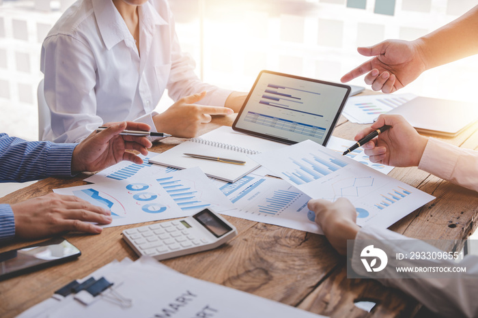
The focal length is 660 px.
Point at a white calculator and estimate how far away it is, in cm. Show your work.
Position in the image: (180, 236)
Edges: (128, 243), (235, 228)
Apparent size = √((235 - 128)² + (243 - 228)²) = 108 px
Actual size ≈ 14.1 cm
Distance = focal length · actual size / apparent size = 660 · 14.1 / 108 = 86.2 cm
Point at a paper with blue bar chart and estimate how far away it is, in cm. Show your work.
Position in the image: (344, 183)
Edges: (251, 155), (415, 209)
Apparent size = √((415 - 251)² + (209 - 155)²) = 173 px
Actual size ≈ 25.8 cm
Distance = focal length · actual size / apparent size = 660 · 25.8 / 173 = 98.4 cm
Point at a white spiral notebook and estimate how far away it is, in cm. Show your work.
Position in the image: (220, 149)
Edges: (149, 159), (285, 145)
Apparent size = √((285 - 149)² + (159 - 145)²) = 137 px
Actual size ≈ 23.4 cm
Distance = focal length · actual size / apparent size = 660 · 23.4 / 137 = 112.7 cm
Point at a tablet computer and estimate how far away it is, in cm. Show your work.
Position in the image: (291, 108)
Edges: (237, 114), (344, 104)
Apparent size = √((344 - 237)² + (114 - 104)²) = 107 px
Actual size ≈ 19.4 cm
Distance = focal length · actual size / apparent size = 660 · 19.4 / 107 = 119.7 cm
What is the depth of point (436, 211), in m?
0.960
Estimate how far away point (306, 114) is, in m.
1.177
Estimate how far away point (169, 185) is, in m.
0.999
